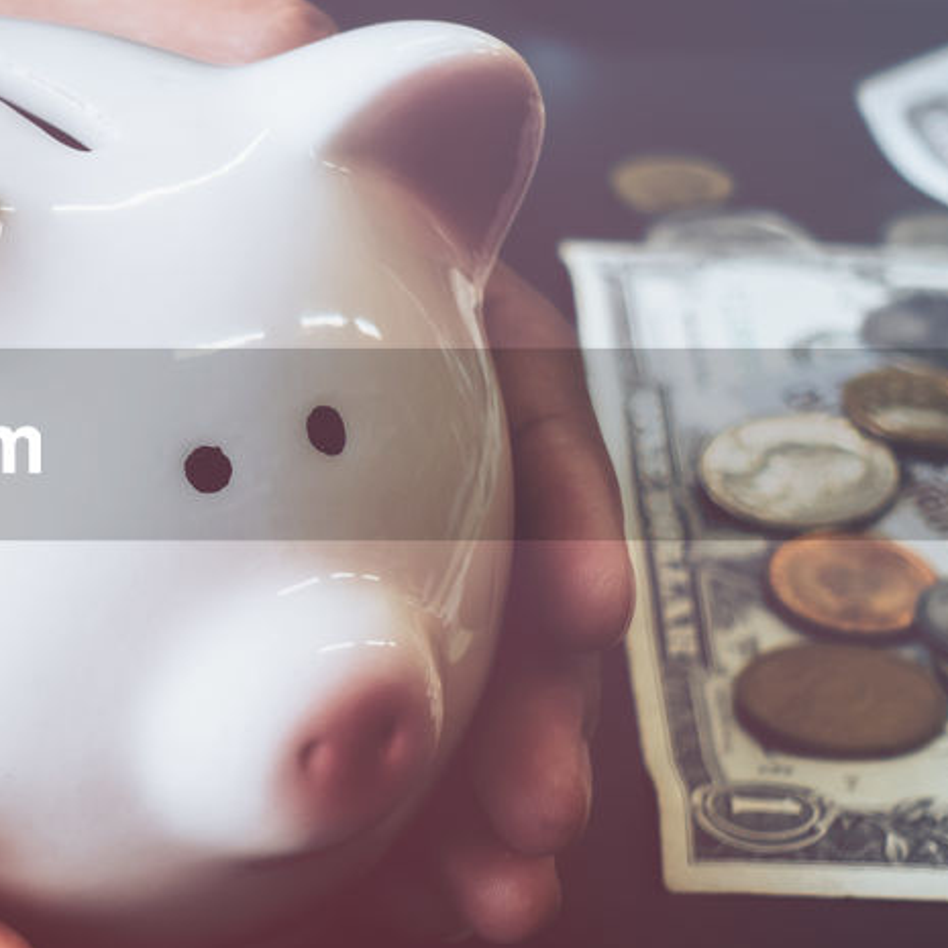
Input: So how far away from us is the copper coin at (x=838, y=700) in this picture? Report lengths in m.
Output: It's 0.345 meters away.
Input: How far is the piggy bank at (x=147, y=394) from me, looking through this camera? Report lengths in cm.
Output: 25.2 centimeters.
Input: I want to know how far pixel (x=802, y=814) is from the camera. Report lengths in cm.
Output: Roughly 33.0 centimeters from the viewpoint.
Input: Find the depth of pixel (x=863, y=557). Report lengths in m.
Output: It's about 0.368 meters away.
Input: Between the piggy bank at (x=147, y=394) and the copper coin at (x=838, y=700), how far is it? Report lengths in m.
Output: They're about 0.135 meters apart.
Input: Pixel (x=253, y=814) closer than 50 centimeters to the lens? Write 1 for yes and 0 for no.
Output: 1
